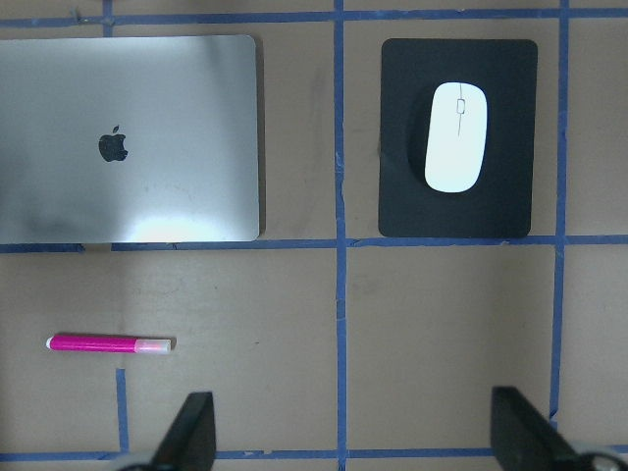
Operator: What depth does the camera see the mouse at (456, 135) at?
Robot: About 46.8 cm.
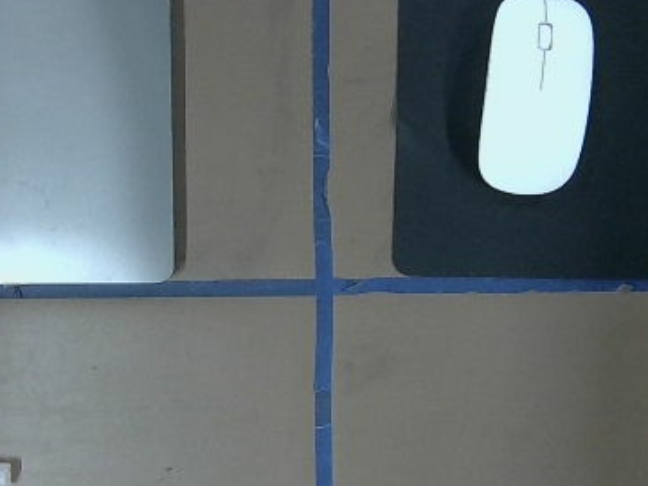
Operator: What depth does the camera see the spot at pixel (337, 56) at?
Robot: About 49.5 cm.
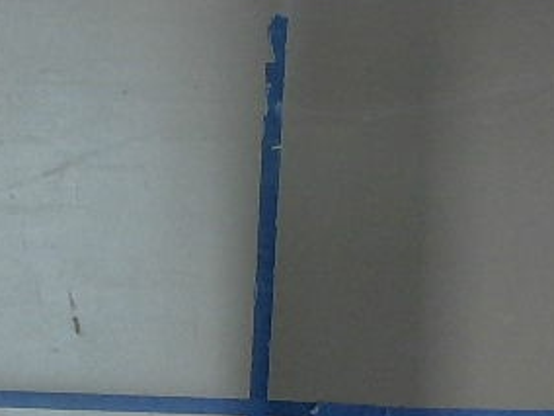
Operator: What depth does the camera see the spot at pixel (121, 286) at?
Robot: About 49.7 cm.
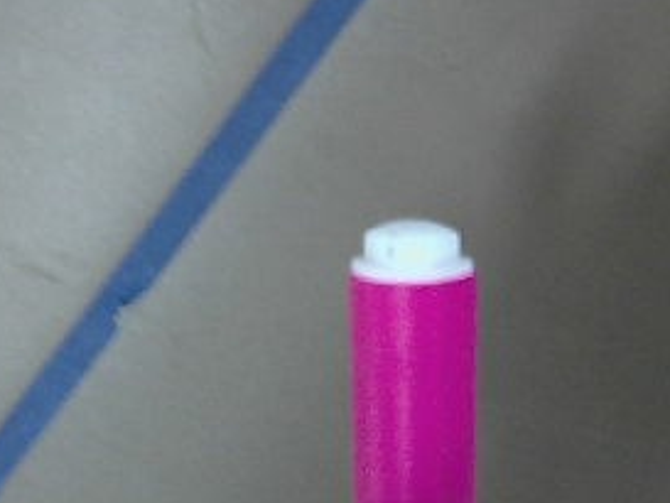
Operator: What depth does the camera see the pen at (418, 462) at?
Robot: About 14.4 cm.
